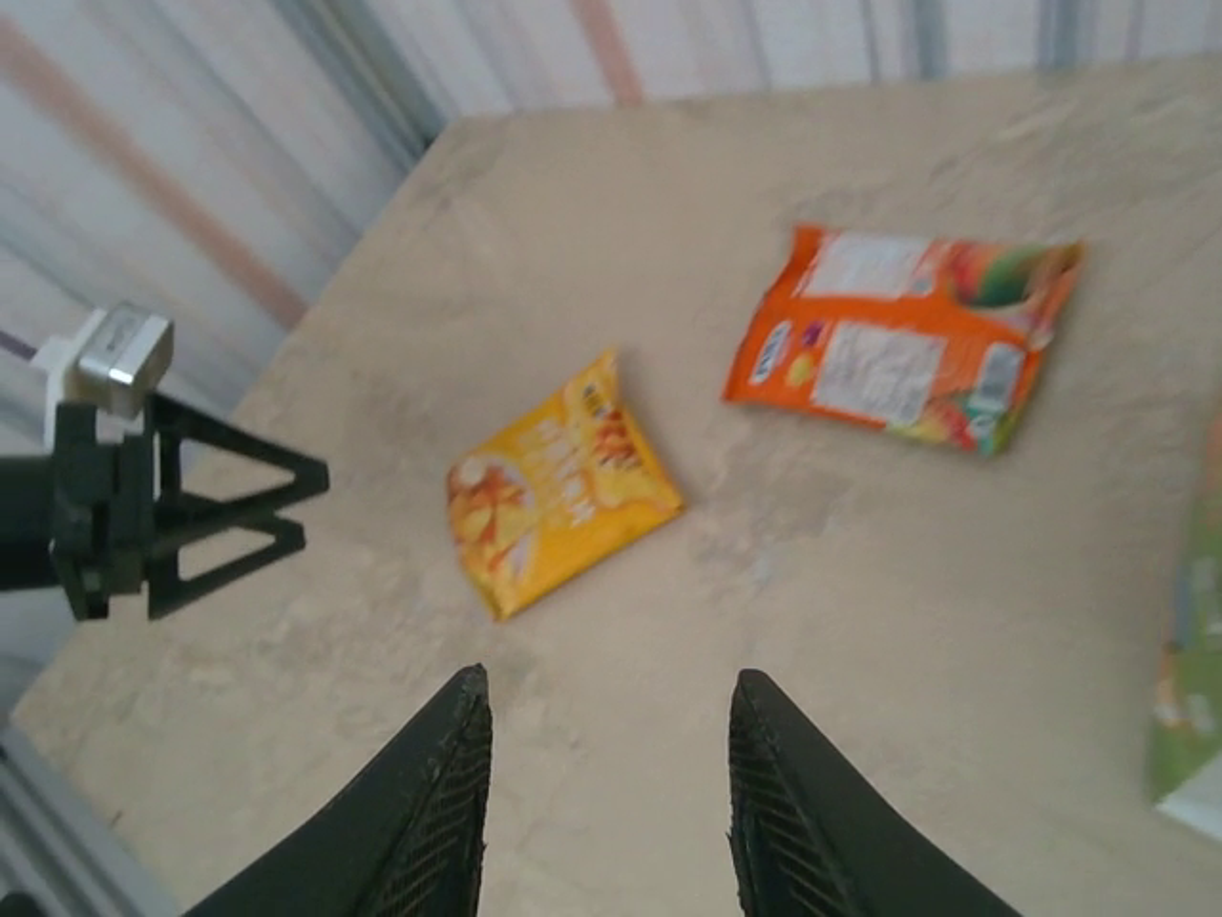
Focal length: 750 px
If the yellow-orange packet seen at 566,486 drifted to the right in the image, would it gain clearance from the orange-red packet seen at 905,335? No.
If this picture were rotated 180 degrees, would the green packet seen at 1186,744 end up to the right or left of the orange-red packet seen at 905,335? Left.
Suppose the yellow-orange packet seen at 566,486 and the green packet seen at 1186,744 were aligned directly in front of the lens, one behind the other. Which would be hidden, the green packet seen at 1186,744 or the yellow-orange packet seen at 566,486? The yellow-orange packet.
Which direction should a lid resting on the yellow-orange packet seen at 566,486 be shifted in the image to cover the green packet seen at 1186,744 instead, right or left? Right.
